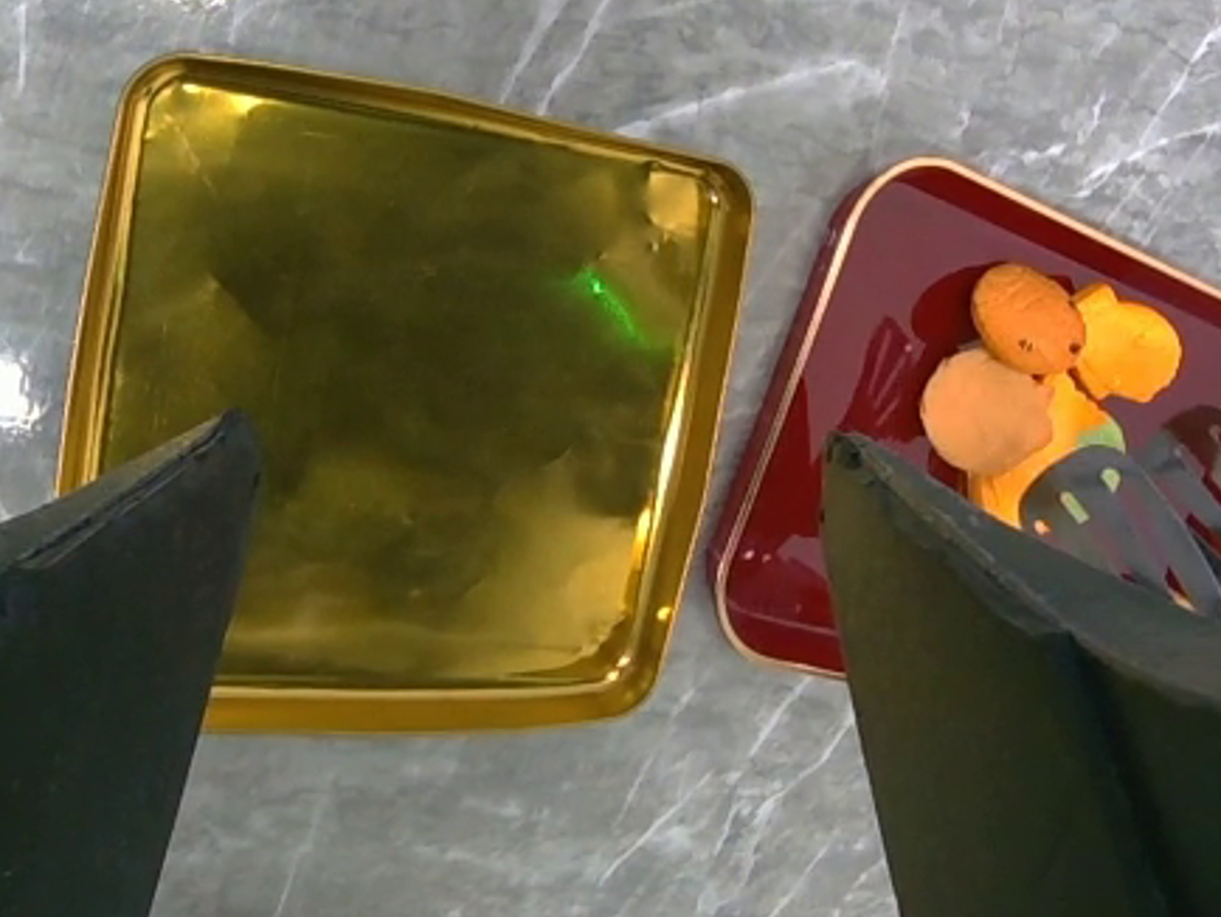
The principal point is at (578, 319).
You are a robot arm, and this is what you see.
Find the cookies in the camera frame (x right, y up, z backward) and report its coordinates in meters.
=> (0.146, -0.018, -0.357)
